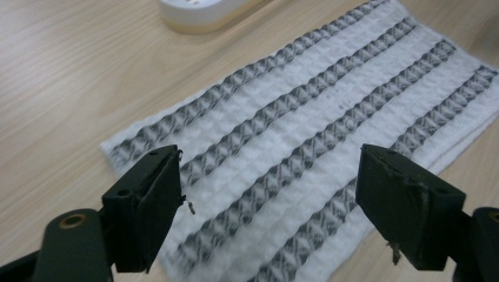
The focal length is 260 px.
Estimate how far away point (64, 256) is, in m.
0.051
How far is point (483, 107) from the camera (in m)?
0.187
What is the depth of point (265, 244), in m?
0.137
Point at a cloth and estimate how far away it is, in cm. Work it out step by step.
Pixel: (371, 82)
Opposite edges: (270, 55), (365, 236)
Size in the image = sqrt((365 - 270)**2 + (236 - 55)**2) = 204 px
True size ~ 14.6 cm
Distance from the camera = focal length * true size / size in the image = 260 * 14.6 / 204 = 18.6 cm
